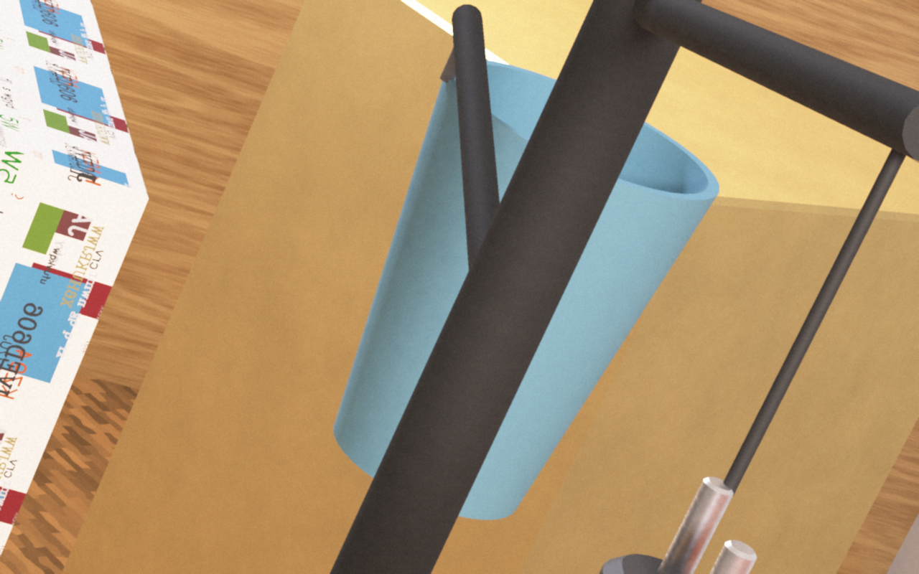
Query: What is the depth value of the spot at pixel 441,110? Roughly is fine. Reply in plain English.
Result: Looks like 653 mm.
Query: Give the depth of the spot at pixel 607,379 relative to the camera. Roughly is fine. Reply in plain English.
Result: 1655 mm or so.
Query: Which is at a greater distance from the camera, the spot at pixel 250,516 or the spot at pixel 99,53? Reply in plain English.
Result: The spot at pixel 250,516 is further.
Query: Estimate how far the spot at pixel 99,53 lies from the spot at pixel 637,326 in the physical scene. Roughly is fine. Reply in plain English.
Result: That's roughly 987 mm.
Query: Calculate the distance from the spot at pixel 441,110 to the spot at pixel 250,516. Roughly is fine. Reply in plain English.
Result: Close to 1213 mm.
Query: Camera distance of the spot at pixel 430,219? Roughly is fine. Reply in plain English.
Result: I'd estimate 652 mm.
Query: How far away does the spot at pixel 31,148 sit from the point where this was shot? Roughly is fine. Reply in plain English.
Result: Its depth is about 594 mm.
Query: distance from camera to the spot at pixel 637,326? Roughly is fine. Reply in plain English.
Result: Roughly 1641 mm from the viewpoint.
